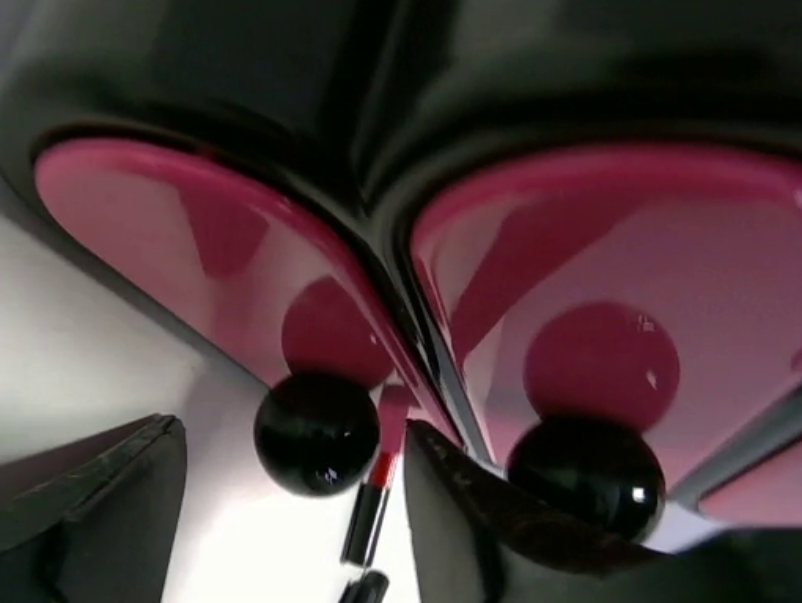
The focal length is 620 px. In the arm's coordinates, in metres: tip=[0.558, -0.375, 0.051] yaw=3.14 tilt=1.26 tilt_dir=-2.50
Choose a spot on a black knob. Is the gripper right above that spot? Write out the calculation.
Black knob: pixel (316, 430)
Going straight down, the gripper lands at: (291, 431)
Error right in the image ≈ -0.010 m (measured parallel to the ground, though from here the point appears right of the landing spot)
Error up in the image ≈ 0.006 m
Image right, in the arm's axes = (cos(yaw), sin(yaw)) = (cos(3.14), sin(3.14)) = (-1.000, 0.002)
Image up, in the arm's axes = (-sin(yaw), cos(yaw)) = (-0.002, -1.000)
Move = error right · image right + error up · image up = -0.010 · (-1.000, 0.002) + 0.006 · (-0.002, -1.000) = (0.010, -0.006) m
New position = tip + move = (0.558, -0.375) + (0.010, -0.006) = (0.568, -0.381) m
Length of the move = √(0.010² + (-0.006)²) = 0.012 m
Lined up (within 0.02 m)? 0.012 < 0.02, so yes
